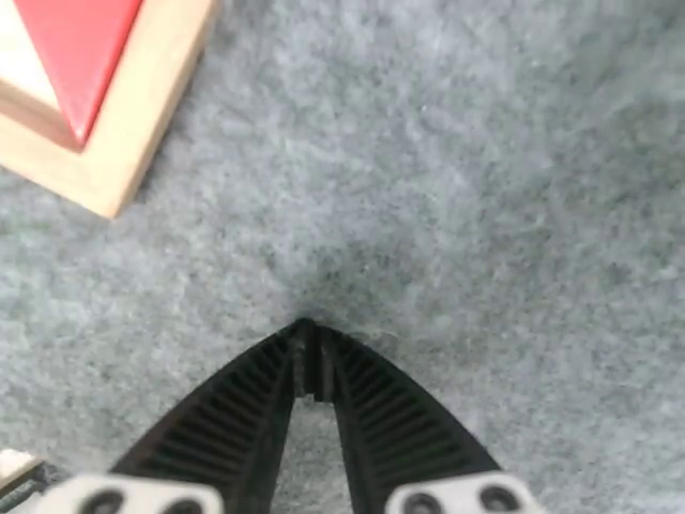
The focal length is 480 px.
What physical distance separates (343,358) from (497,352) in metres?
0.038

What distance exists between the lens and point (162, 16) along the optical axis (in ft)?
0.266

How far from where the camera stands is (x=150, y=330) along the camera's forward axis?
0.114 meters

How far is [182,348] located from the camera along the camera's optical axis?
11.6cm

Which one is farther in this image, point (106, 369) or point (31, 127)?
point (106, 369)

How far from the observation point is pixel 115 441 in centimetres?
12.7

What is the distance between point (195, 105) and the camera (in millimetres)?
94

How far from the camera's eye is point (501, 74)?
9.2cm

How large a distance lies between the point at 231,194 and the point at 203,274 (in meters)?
0.020

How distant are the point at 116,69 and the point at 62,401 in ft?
0.279

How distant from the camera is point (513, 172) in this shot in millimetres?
99

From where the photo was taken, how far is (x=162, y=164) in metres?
0.099

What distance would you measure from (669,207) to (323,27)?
8.0 cm

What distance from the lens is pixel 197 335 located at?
11.4 cm

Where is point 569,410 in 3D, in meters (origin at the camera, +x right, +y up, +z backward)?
(0.055, -0.039, -0.123)

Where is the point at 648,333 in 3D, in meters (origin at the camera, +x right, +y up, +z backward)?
(0.069, -0.018, -0.114)

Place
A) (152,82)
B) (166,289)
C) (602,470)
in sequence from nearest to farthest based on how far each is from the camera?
(152,82) < (166,289) < (602,470)

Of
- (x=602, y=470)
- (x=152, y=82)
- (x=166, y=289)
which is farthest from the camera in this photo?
(x=602, y=470)

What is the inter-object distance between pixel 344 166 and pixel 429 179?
18 millimetres

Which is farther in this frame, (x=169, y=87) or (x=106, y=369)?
(x=106, y=369)

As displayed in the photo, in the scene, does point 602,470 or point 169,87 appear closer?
point 169,87

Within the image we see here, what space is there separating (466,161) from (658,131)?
0.125 feet

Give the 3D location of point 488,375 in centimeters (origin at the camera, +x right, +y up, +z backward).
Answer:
(3.3, -2.9, -11.9)
